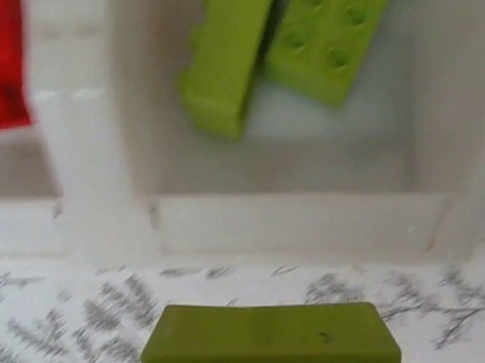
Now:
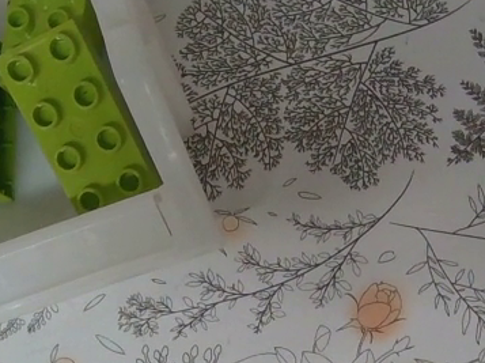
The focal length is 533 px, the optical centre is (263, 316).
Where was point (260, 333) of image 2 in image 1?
[441, 356]
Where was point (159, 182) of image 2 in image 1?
[413, 182]
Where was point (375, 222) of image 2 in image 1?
out of view
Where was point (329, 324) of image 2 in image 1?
out of view
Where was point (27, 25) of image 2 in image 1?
out of view
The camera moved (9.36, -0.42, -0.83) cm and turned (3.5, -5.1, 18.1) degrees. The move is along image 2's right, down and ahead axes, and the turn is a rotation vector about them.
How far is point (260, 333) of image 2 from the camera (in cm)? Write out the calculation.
Same point in image 1: (441, 356)
Lens distortion: small
Without the rotation = (441, 356) rotated by (-3.5, 5.1, -18.1) degrees = (504, 323)
Disparity in x = 504 - 260 = 244 px
Pixels from centre = 504 - 263 = 241 px
Depth = (focal length * move right - pixels from centre * move ahead) / disparity = (533 * 9.36 - 241 * (-0.83)) / 244 = (4988.88 - (-200.03)) / 244 = 5188.91 / 244 = 21.3 cm
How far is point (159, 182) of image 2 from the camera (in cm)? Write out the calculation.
Same point in image 1: (413, 182)
Lens distortion: small
Without the rotation = (413, 182) rotated by (-3.5, 5.1, -18.1) degrees = (417, 165)
Disparity in x = 417 - 159 = 258 px
Pixels from centre = 417 - 263 = 154 px
Depth = (focal length * move right - pixels from centre * move ahead) / disparity = (533 * 9.36 - 154 * (-0.83)) / 258 = (4988.88 - (-127.82)) / 258 = 5116.7 / 258 = 19.8 cm
